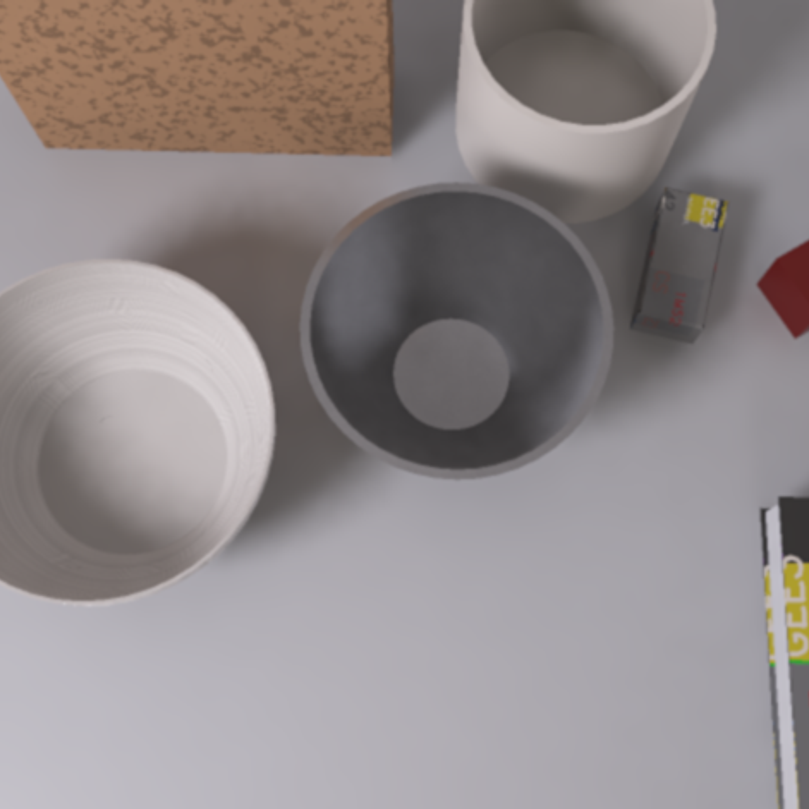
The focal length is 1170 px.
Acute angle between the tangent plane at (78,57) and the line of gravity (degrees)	0
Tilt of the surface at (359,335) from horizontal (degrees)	60
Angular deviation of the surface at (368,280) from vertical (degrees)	27
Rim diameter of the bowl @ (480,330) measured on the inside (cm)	10.2
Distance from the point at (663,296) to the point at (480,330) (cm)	7.3
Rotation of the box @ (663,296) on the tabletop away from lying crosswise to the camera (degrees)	76
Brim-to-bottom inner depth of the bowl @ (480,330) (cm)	5.7
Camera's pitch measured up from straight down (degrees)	15
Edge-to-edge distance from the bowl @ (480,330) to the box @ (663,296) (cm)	3.3
